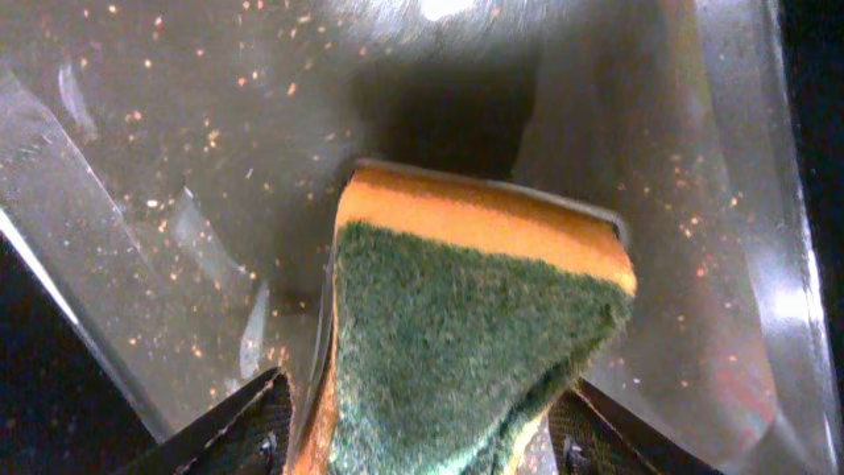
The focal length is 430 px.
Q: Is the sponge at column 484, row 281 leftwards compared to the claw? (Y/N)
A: N
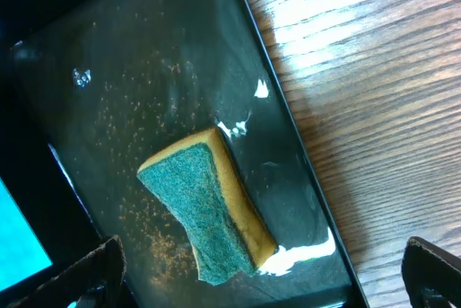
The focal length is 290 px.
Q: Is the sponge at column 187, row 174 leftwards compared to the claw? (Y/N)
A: Y
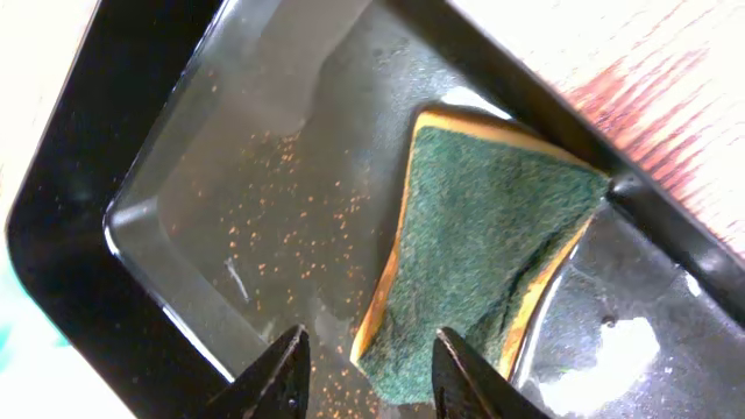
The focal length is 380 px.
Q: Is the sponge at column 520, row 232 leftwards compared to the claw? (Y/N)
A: N
